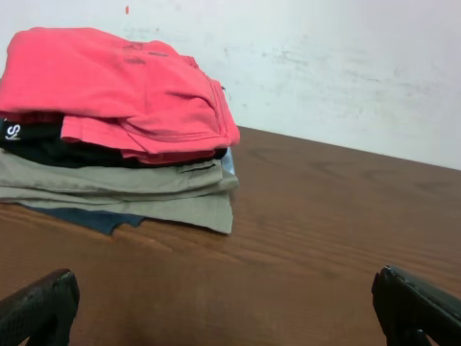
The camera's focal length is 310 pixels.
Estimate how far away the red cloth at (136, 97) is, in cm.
30.1
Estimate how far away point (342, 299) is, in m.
0.307
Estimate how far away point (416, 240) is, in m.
0.412
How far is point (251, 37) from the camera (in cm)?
52.1
